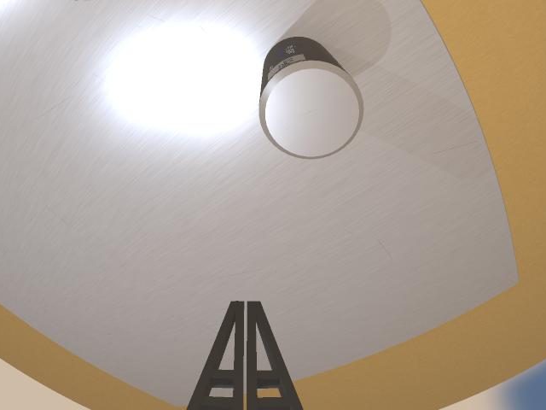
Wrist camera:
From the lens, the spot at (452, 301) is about 507 mm away.
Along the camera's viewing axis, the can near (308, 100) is 190 mm out.
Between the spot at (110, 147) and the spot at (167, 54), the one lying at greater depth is the spot at (110, 147).
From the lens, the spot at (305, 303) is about 499 mm away.
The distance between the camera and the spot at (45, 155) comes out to 342 mm.
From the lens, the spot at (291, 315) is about 518 mm away.
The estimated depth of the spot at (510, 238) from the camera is 423 mm.
